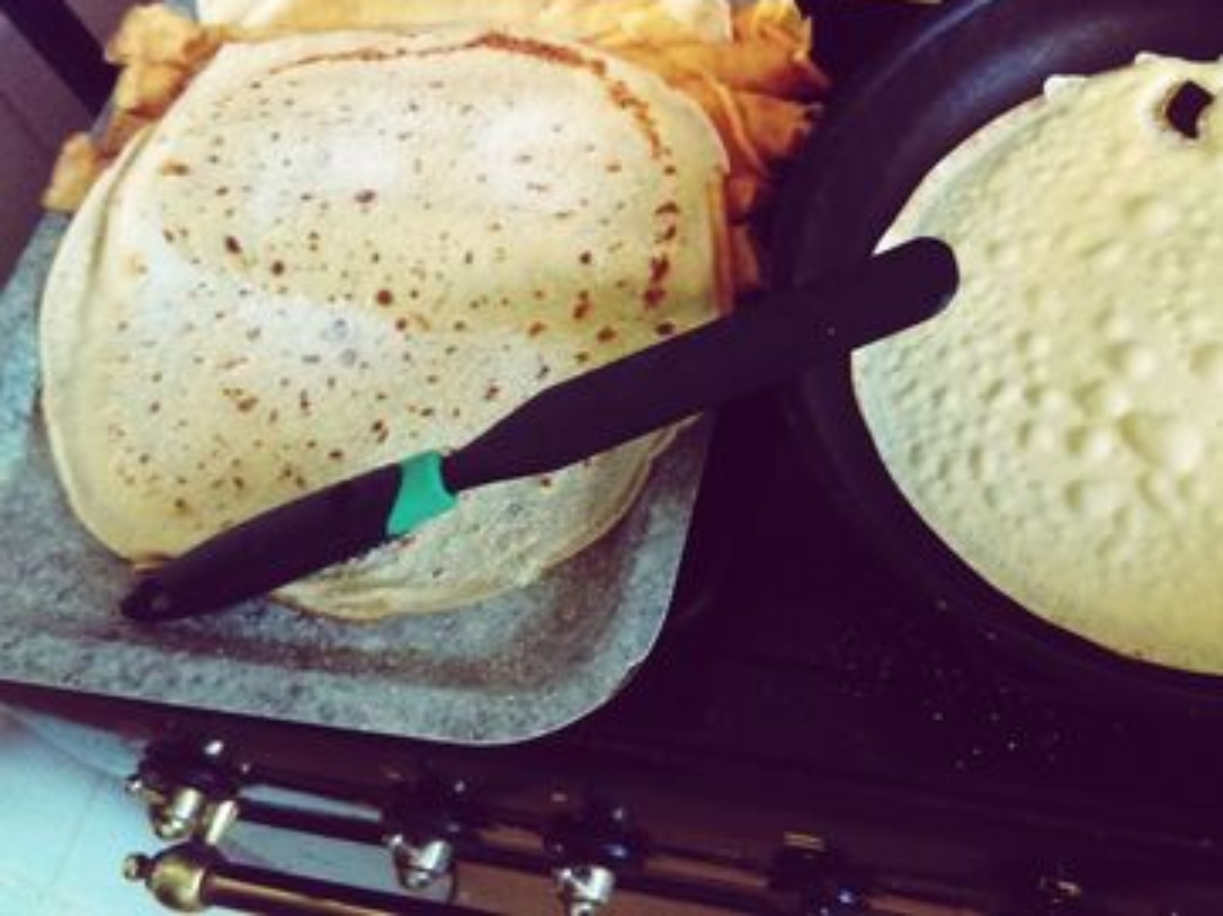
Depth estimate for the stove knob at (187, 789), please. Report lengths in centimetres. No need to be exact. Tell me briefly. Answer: I'd say 93 centimetres.
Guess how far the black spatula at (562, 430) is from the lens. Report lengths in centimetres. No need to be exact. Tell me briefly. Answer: About 82 centimetres.
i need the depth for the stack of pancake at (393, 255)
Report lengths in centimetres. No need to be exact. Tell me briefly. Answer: Approximately 94 centimetres.
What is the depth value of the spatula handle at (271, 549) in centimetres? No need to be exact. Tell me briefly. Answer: Estimated at 84 centimetres.
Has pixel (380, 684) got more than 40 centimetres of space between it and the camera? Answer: Yes.
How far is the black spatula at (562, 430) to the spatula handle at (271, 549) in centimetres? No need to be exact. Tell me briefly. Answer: Best guess: 11 centimetres.
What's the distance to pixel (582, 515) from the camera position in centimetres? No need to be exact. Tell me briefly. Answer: About 89 centimetres from the camera.
